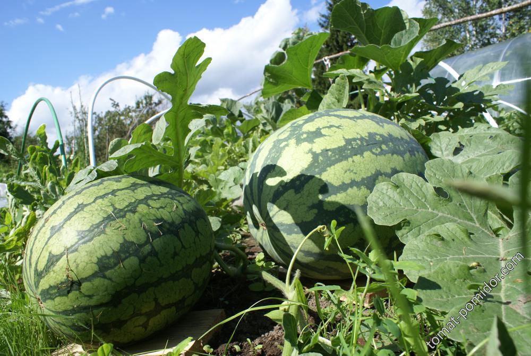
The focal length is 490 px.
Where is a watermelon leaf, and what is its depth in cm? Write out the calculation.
Location: (171, 119)
Edge pixels: (145, 167), (204, 44)
Size in the image = √((204 − 145)² + (167 − 44)²) = 136 px
Actual size ≈ 21.5 cm
Depth = focal length × actual size / size in the image = 490 × 21.5 / 136 = 77.5 cm
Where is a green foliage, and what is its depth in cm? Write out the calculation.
Location: (293, 67)
Edge pixels: (263, 97), (327, 33)
Size in the image = √((327 − 263)² + (97 − 33)²) = 91 px
Actual size ≈ 17.3 cm
Depth = focal length × actual size / size in the image = 490 × 17.3 / 91 = 93.2 cm
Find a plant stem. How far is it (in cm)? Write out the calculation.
Location: (297, 253)
Edge pixels: (285, 289), (319, 225)
Size in the image = √((319 − 285)² + (289 − 225)²) = 72 px
Actual size ≈ 9.2 cm
Depth = focal length × actual size / size in the image = 490 × 9.2 / 72 = 62.6 cm
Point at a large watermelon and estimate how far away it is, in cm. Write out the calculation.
Location: (118, 258)
Edge pixels: (29, 294), (209, 223)
Size in the image = √((209 − 29)² + (294 − 223)²) = 193 px
Actual size ≈ 26.4 cm
Depth = focal length × actual size / size in the image = 490 × 26.4 / 193 = 67.0 cm
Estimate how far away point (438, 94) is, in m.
0.992
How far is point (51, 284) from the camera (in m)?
0.653
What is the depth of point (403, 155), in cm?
77.4
